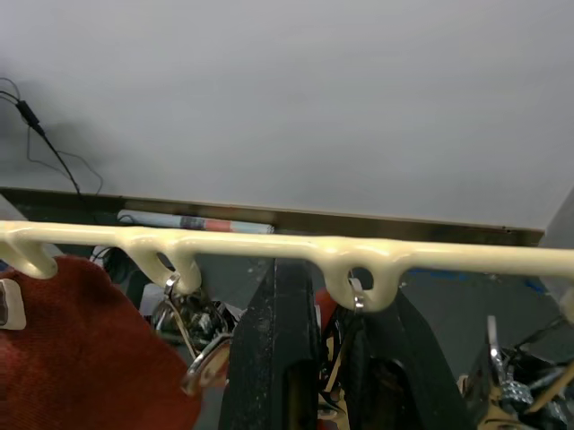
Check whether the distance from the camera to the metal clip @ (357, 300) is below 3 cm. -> no
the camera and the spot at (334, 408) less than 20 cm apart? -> yes
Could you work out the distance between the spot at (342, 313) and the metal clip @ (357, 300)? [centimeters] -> 0.8
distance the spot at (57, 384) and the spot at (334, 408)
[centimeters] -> 8.5
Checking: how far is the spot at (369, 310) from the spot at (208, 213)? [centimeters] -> 109.2
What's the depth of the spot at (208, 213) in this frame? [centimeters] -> 113.1
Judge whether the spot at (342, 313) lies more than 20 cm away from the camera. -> no
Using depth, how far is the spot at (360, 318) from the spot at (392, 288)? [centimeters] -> 0.9
